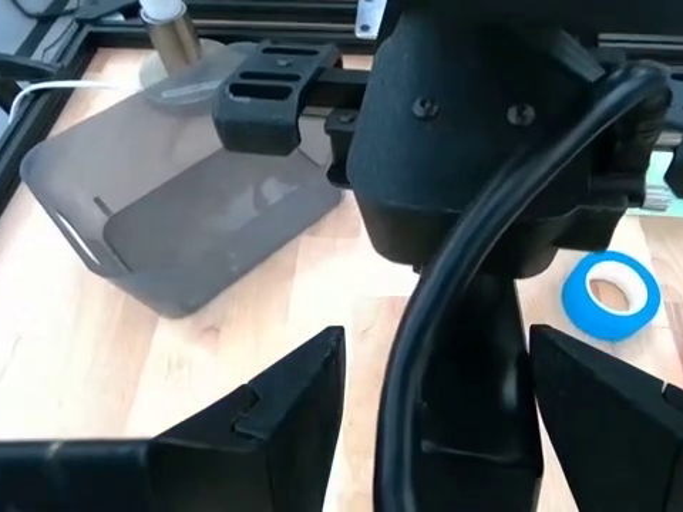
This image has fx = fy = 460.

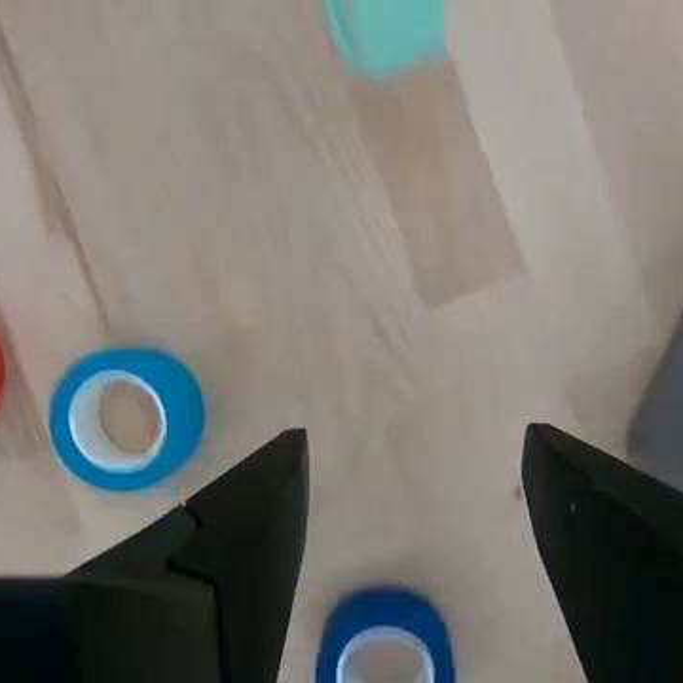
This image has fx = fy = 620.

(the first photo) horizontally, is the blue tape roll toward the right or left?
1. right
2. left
1
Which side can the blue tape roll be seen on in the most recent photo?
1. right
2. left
2
